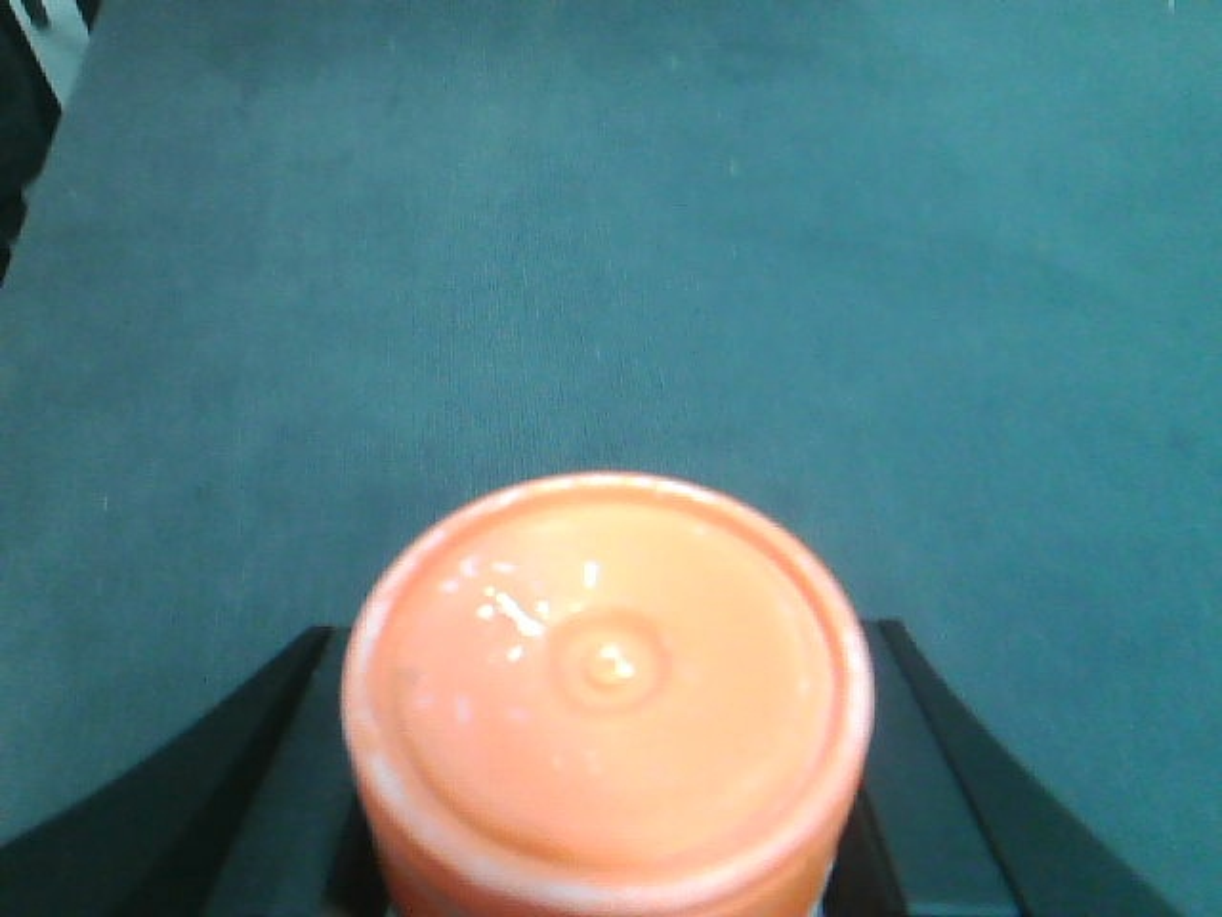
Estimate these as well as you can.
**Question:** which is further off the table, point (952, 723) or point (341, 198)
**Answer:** point (952, 723)

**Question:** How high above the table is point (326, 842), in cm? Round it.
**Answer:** 31

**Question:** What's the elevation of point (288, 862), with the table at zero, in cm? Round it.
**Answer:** 31

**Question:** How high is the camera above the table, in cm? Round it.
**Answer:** 39

